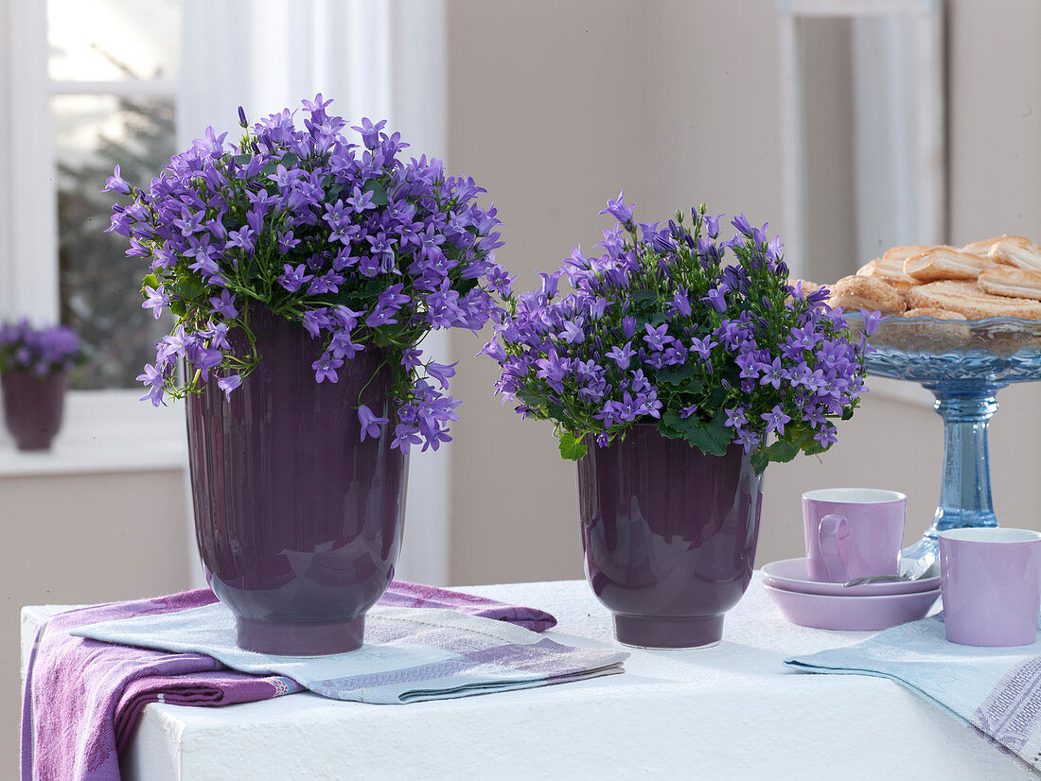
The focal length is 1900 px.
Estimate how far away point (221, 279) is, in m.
1.268
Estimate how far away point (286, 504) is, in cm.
131.5
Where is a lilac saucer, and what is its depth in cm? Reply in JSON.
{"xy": [807, 585], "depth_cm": 151.8}
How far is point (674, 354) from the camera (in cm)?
135.1
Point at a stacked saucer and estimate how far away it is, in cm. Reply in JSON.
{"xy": [847, 601], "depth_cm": 150.3}
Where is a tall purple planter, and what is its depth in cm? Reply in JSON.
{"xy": [297, 494], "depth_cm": 131.5}
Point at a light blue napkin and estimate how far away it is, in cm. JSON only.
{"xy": [384, 653], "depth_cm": 136.9}
